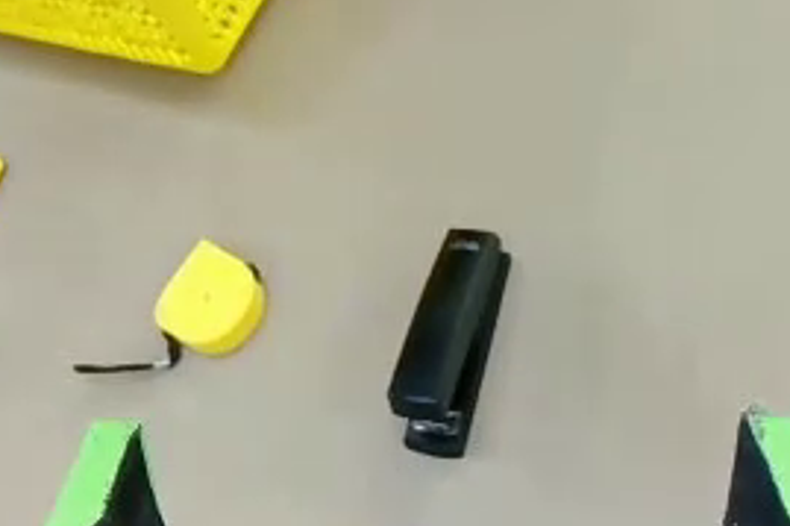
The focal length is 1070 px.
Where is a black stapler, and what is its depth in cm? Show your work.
Position in the image: (453, 324)
Edges: (419, 449), (474, 230)
Apparent size = √((474 - 419)² + (449 - 230)²) = 226 px
Physical size ≈ 11.9 cm
Distance = focal length × physical size / apparent size = 1070 × 11.9 / 226 = 56.3 cm
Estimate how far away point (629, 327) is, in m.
0.552
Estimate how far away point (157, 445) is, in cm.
57.9
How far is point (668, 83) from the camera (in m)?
0.635
